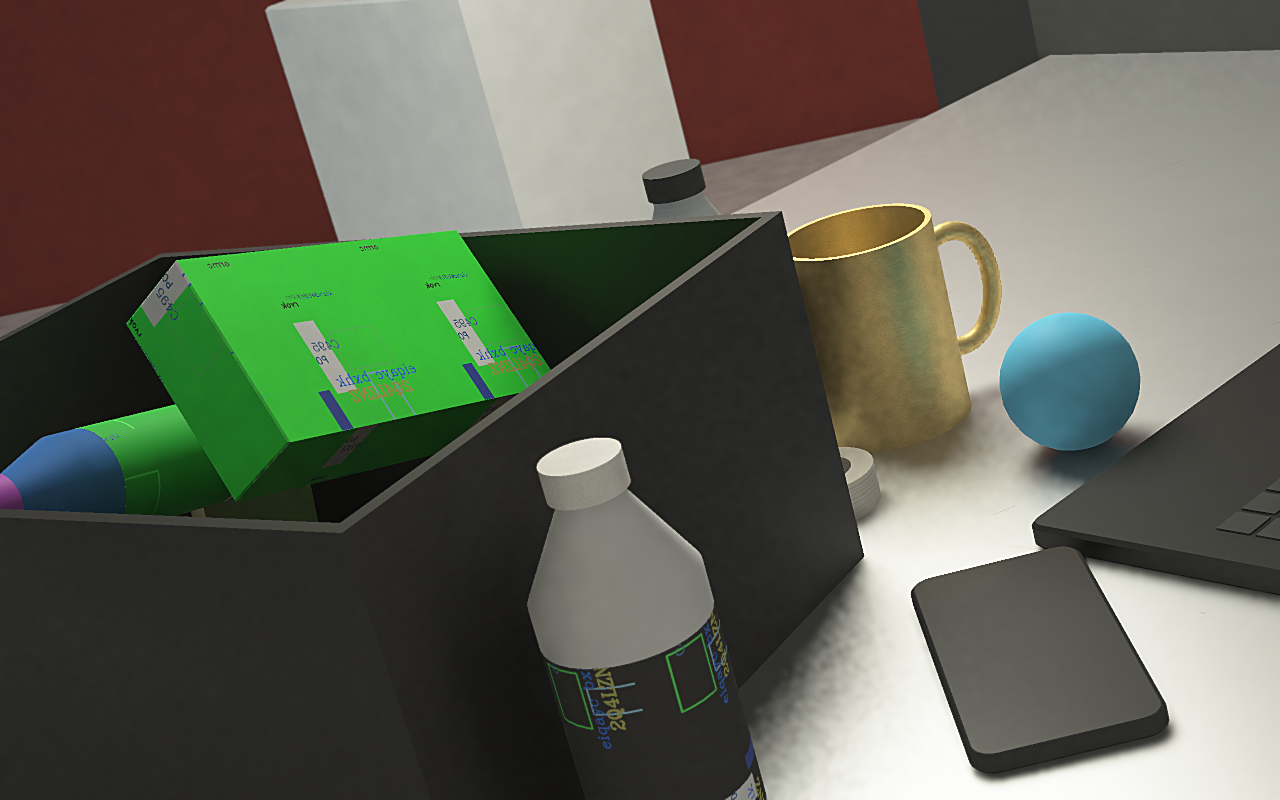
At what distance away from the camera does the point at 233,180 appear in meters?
4.680

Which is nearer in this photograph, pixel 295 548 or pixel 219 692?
pixel 295 548

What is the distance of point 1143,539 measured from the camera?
867 millimetres

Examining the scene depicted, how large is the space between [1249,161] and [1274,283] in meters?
0.237

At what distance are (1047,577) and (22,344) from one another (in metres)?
0.527

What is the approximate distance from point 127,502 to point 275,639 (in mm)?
221

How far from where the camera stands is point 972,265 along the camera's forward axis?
129.3cm

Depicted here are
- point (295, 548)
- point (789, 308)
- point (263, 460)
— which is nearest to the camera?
point (295, 548)

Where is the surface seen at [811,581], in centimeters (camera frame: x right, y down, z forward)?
(7.6, 8.0, 90.9)

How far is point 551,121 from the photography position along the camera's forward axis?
2.592 metres

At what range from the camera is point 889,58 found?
4384 millimetres

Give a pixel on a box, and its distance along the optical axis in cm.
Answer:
(332, 355), 86.0 cm

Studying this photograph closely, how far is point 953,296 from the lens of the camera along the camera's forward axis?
49.14 inches

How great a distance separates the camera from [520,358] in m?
0.946

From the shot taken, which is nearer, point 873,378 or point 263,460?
point 263,460

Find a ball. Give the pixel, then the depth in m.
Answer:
[1069, 381], 0.958 m

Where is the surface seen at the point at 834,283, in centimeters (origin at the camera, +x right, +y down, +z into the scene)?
(9.7, -5.8, 102.6)

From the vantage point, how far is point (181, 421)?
0.943 metres

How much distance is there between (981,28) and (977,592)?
1.407 m
